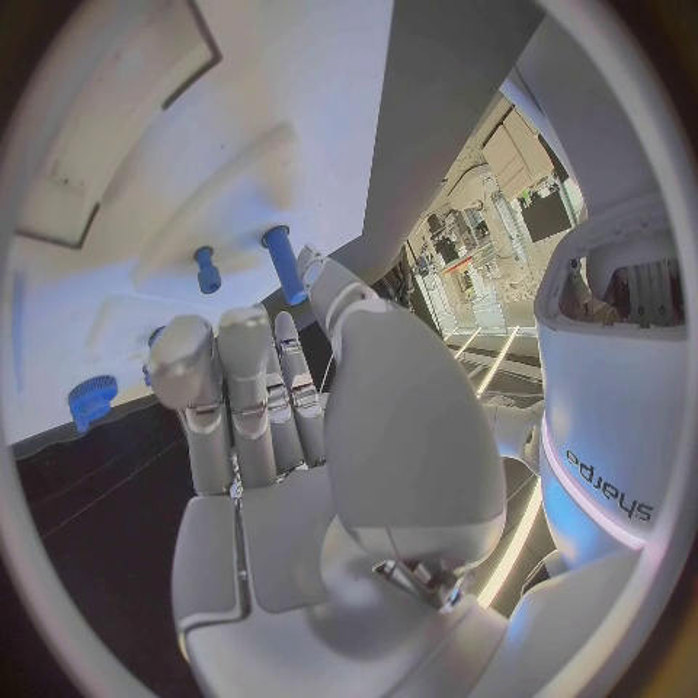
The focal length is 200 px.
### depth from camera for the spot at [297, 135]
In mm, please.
71

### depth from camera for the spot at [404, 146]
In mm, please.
113

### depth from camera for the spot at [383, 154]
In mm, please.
114

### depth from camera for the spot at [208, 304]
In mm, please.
147

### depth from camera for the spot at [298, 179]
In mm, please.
97

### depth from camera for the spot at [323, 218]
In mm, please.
151

